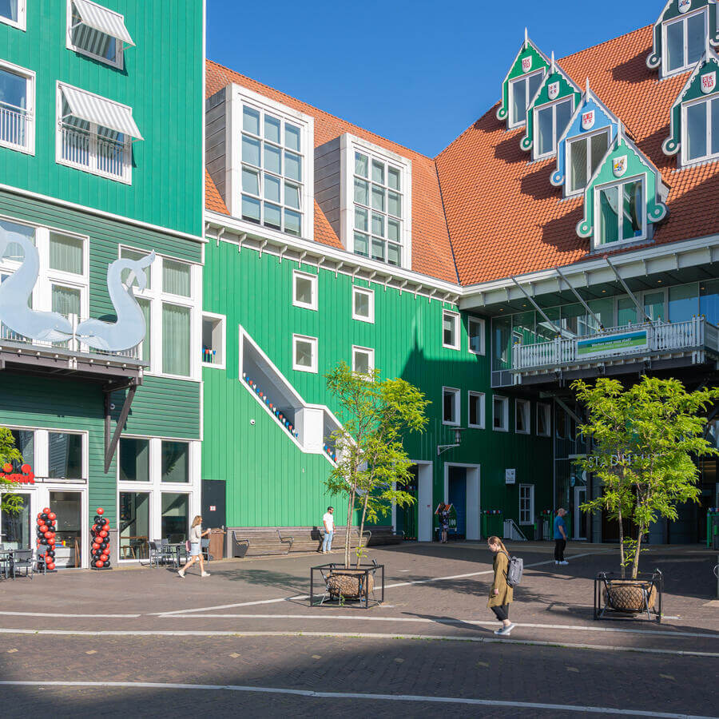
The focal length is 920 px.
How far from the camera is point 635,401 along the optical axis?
1648cm

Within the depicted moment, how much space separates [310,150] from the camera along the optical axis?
31.1 m

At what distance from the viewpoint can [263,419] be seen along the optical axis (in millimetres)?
28484

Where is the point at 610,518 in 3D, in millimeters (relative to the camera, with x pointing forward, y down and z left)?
(16469, 2840, -4499)

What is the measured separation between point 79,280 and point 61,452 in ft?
14.5

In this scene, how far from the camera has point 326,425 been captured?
31.3 meters

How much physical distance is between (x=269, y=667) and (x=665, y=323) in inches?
907

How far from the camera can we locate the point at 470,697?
9.12m

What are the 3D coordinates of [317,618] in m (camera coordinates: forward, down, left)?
(14.63, 4.12, 0.67)

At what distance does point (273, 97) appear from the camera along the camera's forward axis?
33688mm

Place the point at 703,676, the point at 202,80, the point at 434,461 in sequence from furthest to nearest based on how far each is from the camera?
the point at 434,461 → the point at 202,80 → the point at 703,676

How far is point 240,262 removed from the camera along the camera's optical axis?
28.7 meters

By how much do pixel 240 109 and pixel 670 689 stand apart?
2333cm

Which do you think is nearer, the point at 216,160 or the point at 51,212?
the point at 51,212

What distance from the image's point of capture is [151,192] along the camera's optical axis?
25672mm

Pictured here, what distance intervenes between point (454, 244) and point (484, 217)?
66.0 inches

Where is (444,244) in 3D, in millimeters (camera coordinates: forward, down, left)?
(37750, -4706, -3492)

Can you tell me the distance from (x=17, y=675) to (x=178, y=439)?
16166 mm

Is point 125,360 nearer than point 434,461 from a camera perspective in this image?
Yes

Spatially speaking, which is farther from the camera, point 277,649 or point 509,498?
point 509,498

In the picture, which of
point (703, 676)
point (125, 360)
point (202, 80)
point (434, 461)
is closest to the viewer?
point (703, 676)

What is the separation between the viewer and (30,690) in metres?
9.06

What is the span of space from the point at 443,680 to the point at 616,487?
7397 millimetres
